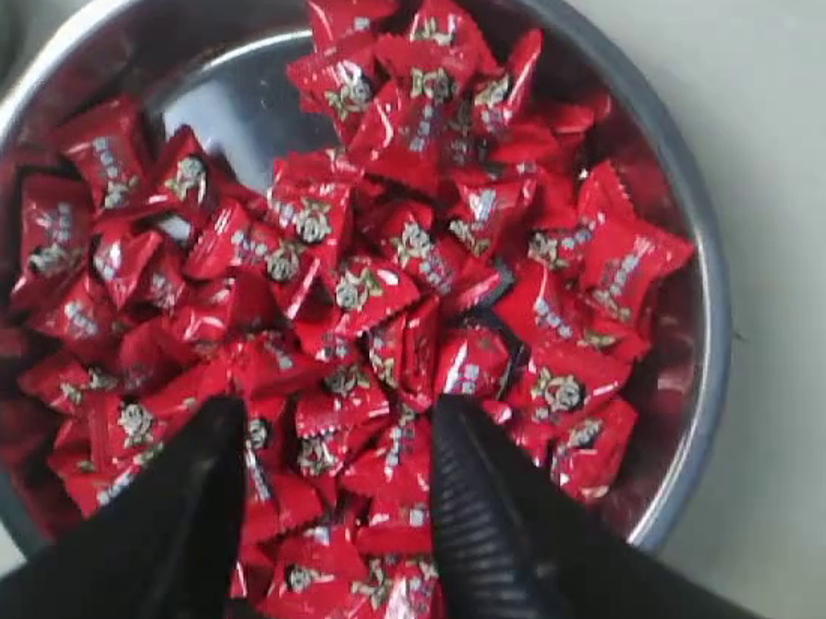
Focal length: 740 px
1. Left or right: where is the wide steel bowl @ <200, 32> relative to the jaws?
To bring the tool in line with the wide steel bowl @ <200, 32>, nudge it left.
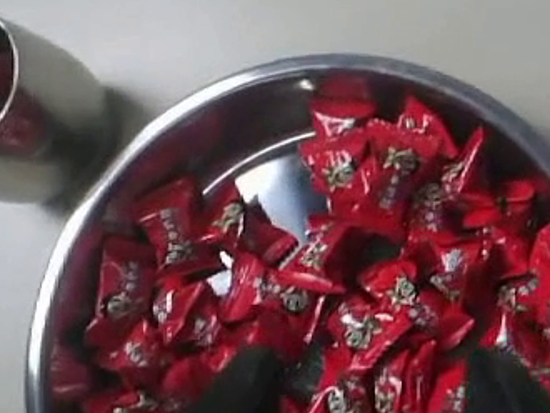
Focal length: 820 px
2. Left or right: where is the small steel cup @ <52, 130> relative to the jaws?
To bring the tool in line with the small steel cup @ <52, 130>, nudge it left.
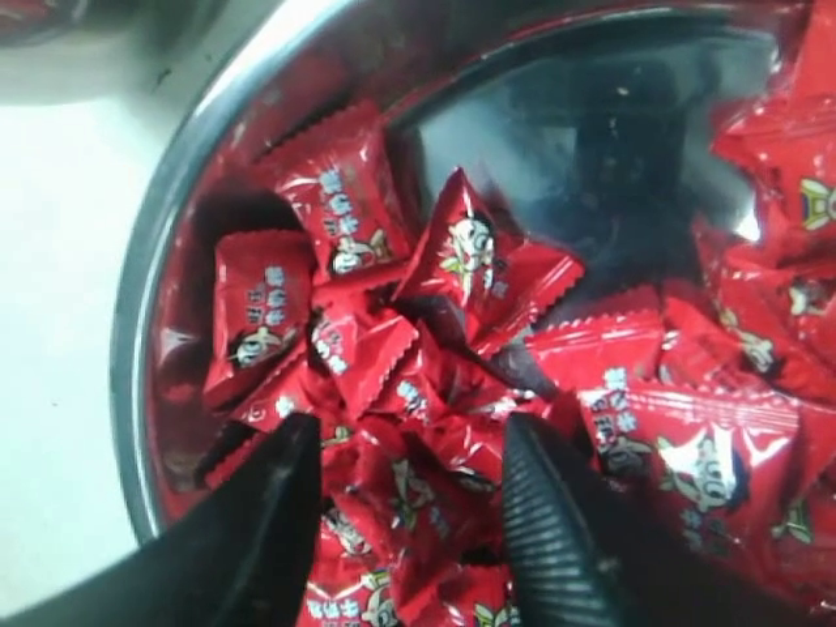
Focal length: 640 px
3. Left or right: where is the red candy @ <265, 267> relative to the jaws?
To bring the tool in line with the red candy @ <265, 267>, nudge it left.
